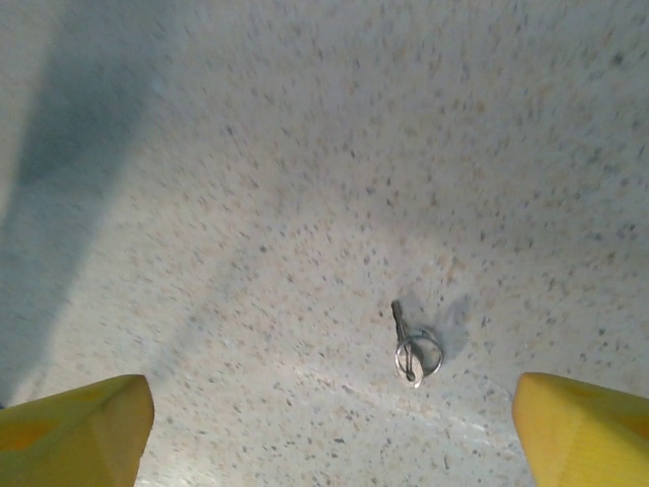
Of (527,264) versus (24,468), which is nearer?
(24,468)

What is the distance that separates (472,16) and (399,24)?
0.110ft

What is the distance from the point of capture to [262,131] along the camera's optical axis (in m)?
0.23

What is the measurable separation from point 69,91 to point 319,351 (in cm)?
28.1

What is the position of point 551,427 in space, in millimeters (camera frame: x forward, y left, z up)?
(79, -45, -36)

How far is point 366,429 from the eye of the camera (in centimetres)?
20.1

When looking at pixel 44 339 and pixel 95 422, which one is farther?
pixel 44 339

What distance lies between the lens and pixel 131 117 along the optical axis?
27.5 cm

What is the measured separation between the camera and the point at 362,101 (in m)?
0.20

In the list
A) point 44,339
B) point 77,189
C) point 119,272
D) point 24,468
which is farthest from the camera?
point 44,339

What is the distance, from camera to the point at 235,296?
236 millimetres

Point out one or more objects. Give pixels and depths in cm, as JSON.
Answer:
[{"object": "speckled table", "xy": [203, 152], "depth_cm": 24.6}]

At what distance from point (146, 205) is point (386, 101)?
175mm

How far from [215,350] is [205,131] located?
5.33 inches

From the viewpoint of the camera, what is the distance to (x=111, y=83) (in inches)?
11.19

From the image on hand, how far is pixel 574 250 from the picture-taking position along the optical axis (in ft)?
0.52

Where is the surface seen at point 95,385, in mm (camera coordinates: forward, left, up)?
(85, 50, -30)

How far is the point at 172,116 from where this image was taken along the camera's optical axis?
10.11 inches
